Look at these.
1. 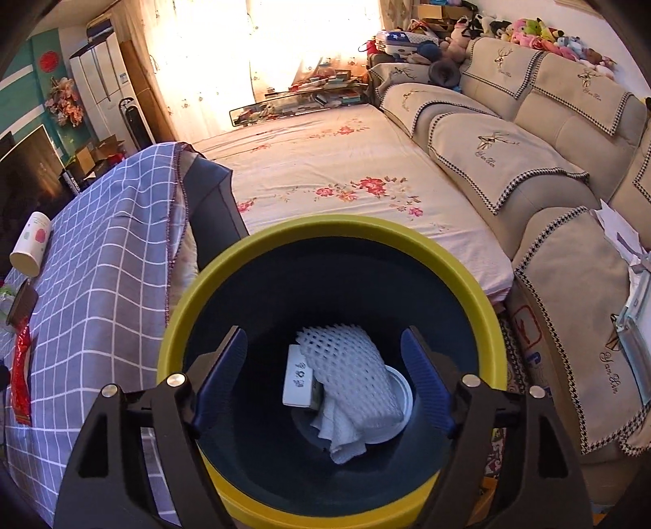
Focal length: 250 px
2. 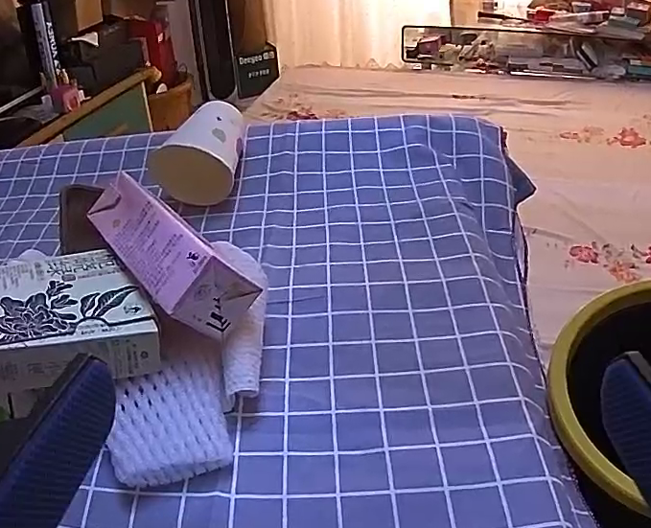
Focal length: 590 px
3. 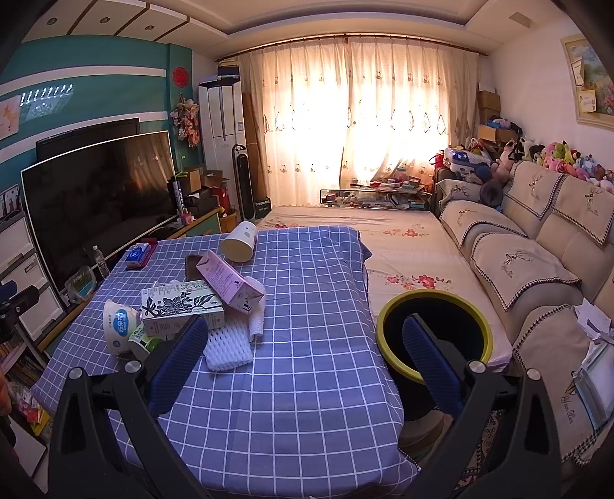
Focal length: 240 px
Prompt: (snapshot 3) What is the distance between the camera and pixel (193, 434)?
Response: 185 mm

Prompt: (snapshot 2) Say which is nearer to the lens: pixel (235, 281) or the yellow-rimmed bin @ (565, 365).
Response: pixel (235, 281)

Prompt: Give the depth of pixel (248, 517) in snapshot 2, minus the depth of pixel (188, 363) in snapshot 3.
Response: 186 mm

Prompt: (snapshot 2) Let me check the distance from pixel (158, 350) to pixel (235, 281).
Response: 57 mm

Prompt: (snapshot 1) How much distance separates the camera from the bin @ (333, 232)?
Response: 206 mm

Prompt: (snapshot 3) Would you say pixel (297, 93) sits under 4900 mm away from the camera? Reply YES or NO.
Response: YES

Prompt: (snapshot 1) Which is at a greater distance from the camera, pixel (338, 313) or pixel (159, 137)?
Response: pixel (159, 137)

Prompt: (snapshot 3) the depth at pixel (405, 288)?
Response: 1224 mm

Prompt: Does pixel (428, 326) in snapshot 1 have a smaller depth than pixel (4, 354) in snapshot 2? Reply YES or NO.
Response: YES

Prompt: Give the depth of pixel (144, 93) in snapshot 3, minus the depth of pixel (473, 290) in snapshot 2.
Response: 1131 mm

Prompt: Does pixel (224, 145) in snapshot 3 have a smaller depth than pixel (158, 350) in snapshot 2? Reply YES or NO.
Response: NO

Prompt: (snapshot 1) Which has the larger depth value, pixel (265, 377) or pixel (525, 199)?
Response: pixel (525, 199)

